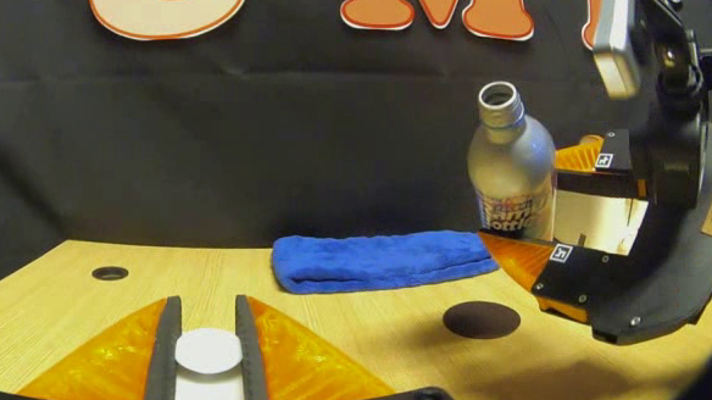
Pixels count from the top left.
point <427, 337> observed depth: 40.8 cm
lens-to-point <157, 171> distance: 56.4 cm
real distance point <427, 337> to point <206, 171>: 43.2 cm
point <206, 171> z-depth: 58.6 cm
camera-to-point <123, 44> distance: 48.2 cm
